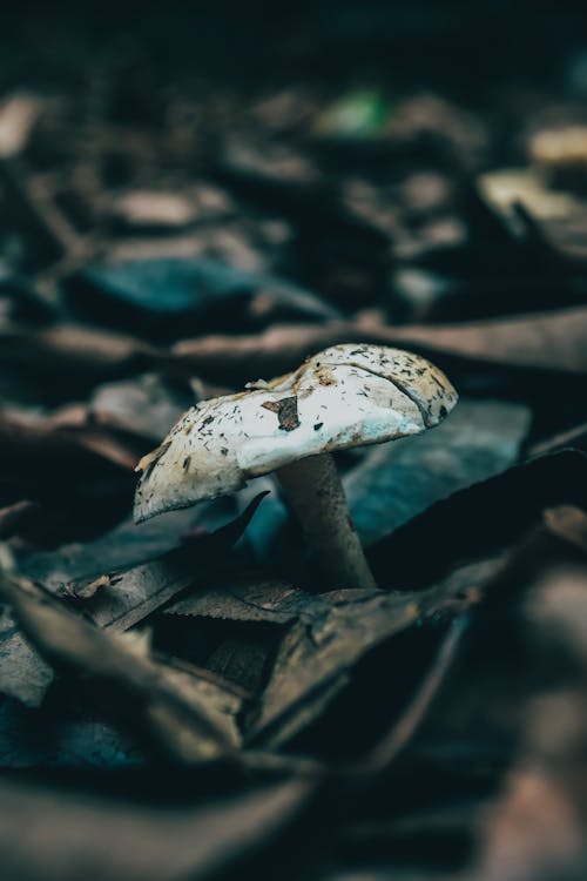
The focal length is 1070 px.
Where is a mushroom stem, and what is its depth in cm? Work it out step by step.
Location: (326, 519)
Endpoints: (299, 459), (356, 586)
Span in pixels = sqrt((356 - 299)**2 + (586 - 459)**2) = 139 px
True span ~ 3.1 cm
Distance = focal length * true span / span in pixels = 1070 * 3.1 / 139 = 23.9 cm
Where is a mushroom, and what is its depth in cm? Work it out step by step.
Location: (299, 442)
Endpoints: (135, 503), (452, 388)
Span in pixels = sqrt((452 - 135)**2 + (503 - 388)**2) = 337 px
True span ~ 6.6 cm
Distance = focal length * true span / span in pixels = 1070 * 6.6 / 337 = 21.0 cm
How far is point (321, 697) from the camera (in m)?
0.189
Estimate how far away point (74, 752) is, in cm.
20.4
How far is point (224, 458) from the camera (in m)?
0.203
